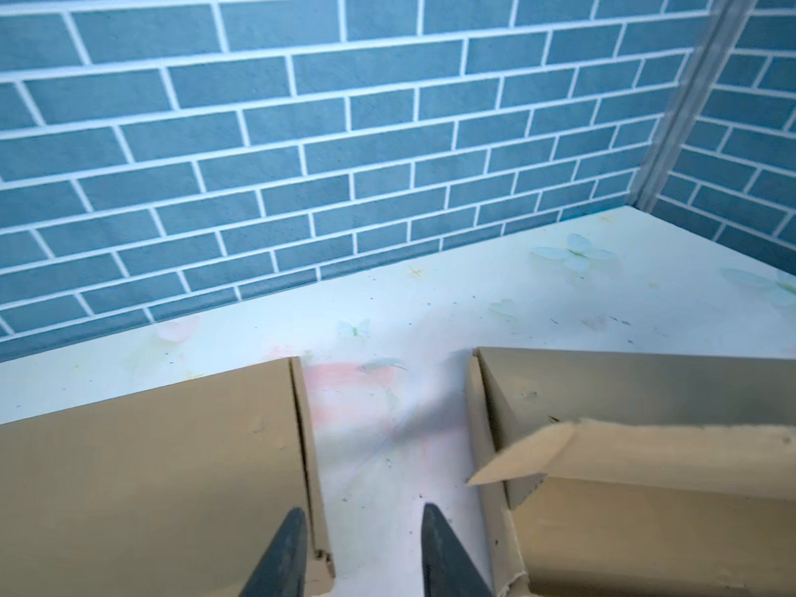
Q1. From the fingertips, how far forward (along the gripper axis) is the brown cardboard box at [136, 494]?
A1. 3.9 in

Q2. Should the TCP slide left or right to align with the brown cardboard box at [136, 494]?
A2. Left

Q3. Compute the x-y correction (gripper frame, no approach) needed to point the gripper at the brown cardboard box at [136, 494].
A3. Left by 6.0 in / down by 4.4 in

